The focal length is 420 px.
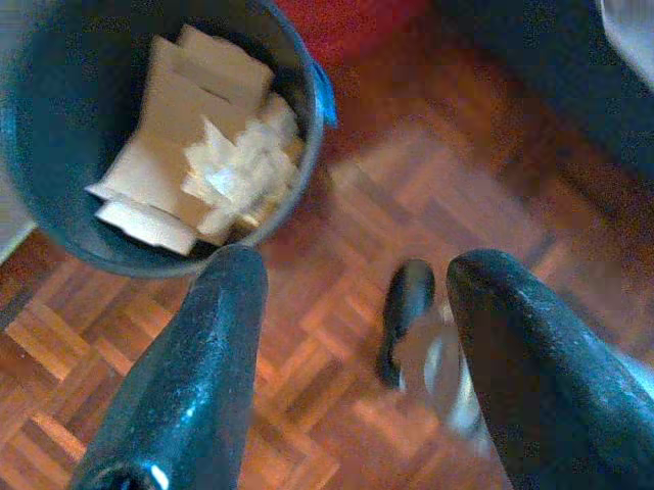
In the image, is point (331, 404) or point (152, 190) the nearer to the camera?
point (152, 190)

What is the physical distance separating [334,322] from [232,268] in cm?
58.3

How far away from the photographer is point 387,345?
64.3 centimetres

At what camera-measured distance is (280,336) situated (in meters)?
0.66

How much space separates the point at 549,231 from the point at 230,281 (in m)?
0.69

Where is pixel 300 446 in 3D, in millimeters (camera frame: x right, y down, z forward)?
(-37, 316, 647)

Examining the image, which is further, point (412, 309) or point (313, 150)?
point (412, 309)

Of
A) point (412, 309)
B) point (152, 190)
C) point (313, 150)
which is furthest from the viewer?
point (412, 309)

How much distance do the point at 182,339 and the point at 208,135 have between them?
513 millimetres

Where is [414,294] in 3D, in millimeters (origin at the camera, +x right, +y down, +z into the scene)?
(133, 73, 614)

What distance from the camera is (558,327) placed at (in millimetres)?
66

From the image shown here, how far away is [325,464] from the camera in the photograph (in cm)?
64.4

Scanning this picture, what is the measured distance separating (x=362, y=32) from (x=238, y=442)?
633 millimetres

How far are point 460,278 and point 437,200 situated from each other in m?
0.59

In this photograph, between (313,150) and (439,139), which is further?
(439,139)

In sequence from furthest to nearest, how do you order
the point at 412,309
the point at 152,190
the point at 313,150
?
the point at 412,309
the point at 152,190
the point at 313,150

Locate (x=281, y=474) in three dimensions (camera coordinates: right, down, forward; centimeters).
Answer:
(-6.7, 35.8, 64.4)

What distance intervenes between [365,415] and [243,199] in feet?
1.28

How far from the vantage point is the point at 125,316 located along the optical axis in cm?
66.3

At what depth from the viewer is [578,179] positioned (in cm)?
65.6

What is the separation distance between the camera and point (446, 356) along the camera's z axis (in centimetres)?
34.3

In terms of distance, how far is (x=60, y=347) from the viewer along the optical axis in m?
0.67

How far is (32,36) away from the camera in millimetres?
371
